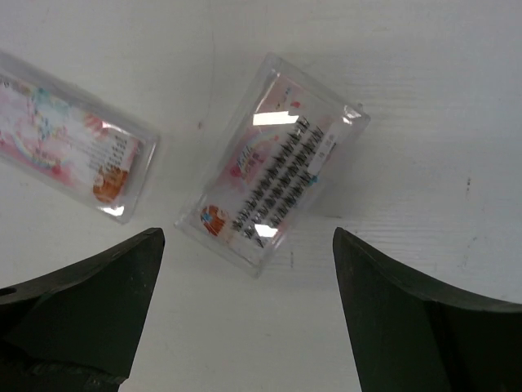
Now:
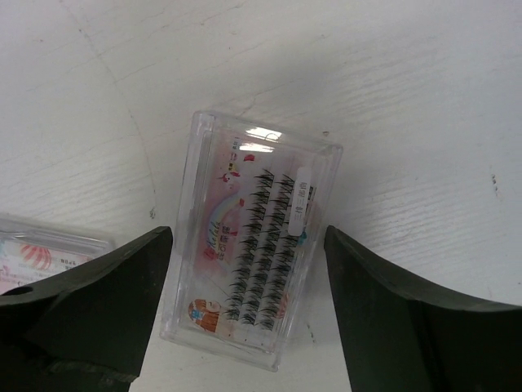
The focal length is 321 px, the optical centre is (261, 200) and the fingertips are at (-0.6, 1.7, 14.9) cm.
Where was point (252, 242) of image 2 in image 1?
[273, 172]
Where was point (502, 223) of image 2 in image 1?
[463, 216]
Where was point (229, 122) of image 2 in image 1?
[291, 70]
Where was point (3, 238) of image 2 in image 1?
[71, 102]
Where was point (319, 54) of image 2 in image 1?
[377, 42]
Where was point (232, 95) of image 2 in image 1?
[300, 50]
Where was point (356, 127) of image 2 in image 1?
[384, 108]
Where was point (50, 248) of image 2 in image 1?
[109, 124]
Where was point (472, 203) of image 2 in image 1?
[447, 194]
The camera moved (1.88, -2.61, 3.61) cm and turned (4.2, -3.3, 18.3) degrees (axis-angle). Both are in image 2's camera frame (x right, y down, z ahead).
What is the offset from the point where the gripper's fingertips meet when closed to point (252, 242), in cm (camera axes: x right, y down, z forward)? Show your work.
Same point in image 1: (273, 172)
Lens distortion: small
With the camera's turn undone = (273, 172) rotated by (-4.2, 3.3, -18.3) degrees = (285, 190)
Disparity in y = 190 - 242 = -52 px
Pixels from centre = 190 - 200 = -10 px
Depth = (focal length × move down - pixels from centre × move ahead) / disparity = (321 × (-2.61) - (-10) × 3.61) / (-52) = (-837.81 - (-36.1)) / (-52) = -801.71 / (-52) = 15.4 cm
Right of the camera = (x - centre x) × depth / focal length = (252 - 261) × 15.4 / 321 = -0.4 cm
Down from the camera = (y - centre y) × depth / focal length = (242 - 200) × 15.4 / 321 = 2.0 cm
From the fingertips = (right, down, depth) - fingertips = (-0.4, 2.0, 15.4) - (-0.6, 1.7, 14.9) = (0.2, 0.3, 0.5) cm
If I closed now, would that point be between the fingertips? yes
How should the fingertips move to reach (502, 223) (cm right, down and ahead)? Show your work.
Same point in image 1: (463, 216)
Lens distortion: small
With the camera's turn undone = (463, 216) rotated by (-4.2, 3.3, -18.3) degrees = (488, 170)
Disparity in y = 170 - 223 = -53 px
Pixels from centre = 170 - 200 = -30 px
Depth = (focal length × move down - pixels from centre × move ahead) / disparity = (321 × (-2.61) - (-30) × 3.61) / (-53) = (-837.81 - (-108.3)) / (-53) = -729.51 / (-53) = 13.8 cm
Right of the camera = (x - centre x) × depth / focal length = (502 - 261) × 13.8 / 321 = 10.4 cm
Down from the camera = (y - centre y) × depth / focal length = (223 - 200) × 13.8 / 321 = 1.0 cm
From the fingertips = (right, down, depth) - fingertips = (10.4, 1.0, 13.8) - (-0.6, 1.7, 14.9) = (11.0, -0.7, -1.1) cm
If I closed now, would that point be between the fingertips? no
